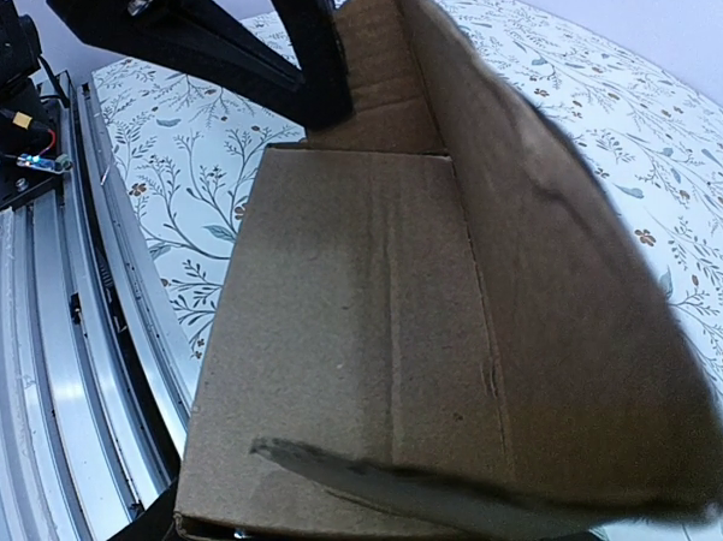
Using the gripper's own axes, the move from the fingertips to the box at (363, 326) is 0.3 cm to the right, 3.8 cm up and 0.6 cm forward.
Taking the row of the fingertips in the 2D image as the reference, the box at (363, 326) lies above it.
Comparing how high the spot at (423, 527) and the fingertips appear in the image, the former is lower.
